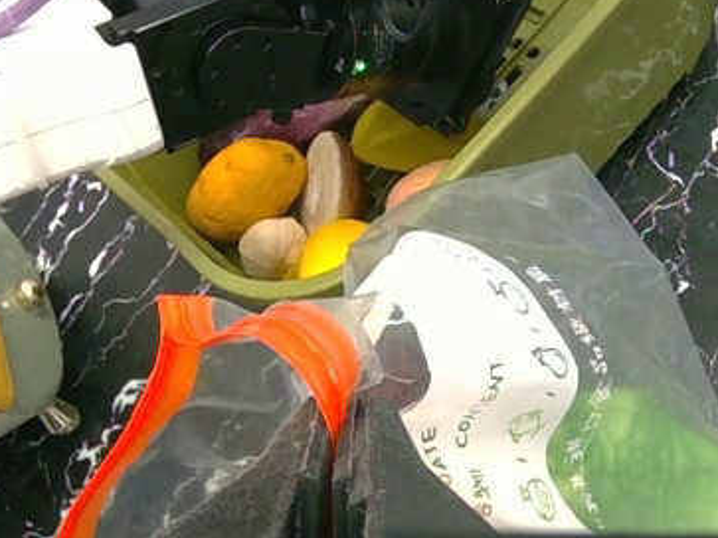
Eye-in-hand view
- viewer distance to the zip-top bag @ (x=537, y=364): 6.1 inches
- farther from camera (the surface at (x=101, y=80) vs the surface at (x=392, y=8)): the surface at (x=392, y=8)
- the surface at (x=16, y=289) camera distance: 24.6 inches
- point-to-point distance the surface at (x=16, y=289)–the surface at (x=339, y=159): 10.1 inches
